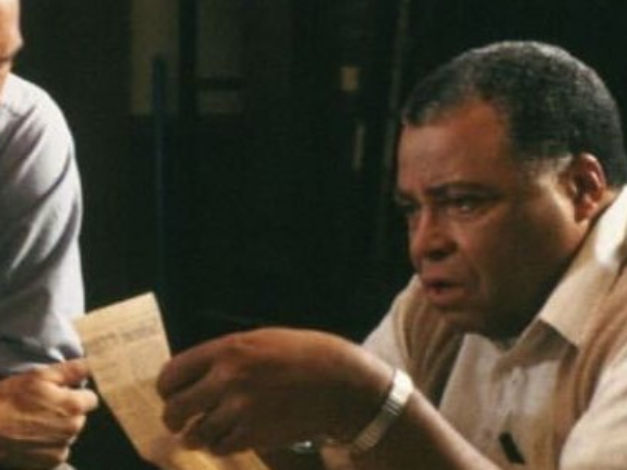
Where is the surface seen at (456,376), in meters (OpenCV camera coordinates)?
(0.16, 0.16, 2.51)

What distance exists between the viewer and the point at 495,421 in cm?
240

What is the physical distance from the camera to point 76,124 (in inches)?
255

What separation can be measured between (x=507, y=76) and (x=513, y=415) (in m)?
0.35

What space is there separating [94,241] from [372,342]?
153 inches

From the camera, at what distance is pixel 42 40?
6.48 m

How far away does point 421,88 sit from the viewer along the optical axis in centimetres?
241

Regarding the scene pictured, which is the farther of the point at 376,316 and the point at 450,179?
the point at 376,316

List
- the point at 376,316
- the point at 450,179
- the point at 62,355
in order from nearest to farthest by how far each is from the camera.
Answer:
the point at 450,179, the point at 62,355, the point at 376,316

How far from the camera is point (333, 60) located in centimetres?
588

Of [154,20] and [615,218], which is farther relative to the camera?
[154,20]

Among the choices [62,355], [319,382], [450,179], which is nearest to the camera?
[319,382]

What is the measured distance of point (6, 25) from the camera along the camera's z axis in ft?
9.41

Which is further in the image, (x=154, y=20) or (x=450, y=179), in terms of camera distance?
(x=154, y=20)

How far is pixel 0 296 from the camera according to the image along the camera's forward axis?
10.1ft

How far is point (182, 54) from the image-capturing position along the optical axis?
6436 millimetres

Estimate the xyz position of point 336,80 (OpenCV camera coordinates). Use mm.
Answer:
(59, -396, 5864)

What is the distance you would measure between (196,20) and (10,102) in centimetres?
345

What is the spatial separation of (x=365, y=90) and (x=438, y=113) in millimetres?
3473

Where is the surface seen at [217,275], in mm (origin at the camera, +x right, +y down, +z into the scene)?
(-266, 111, 6311)

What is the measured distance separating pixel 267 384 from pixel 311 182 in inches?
157

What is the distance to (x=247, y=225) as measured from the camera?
619 cm

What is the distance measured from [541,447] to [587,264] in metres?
0.20
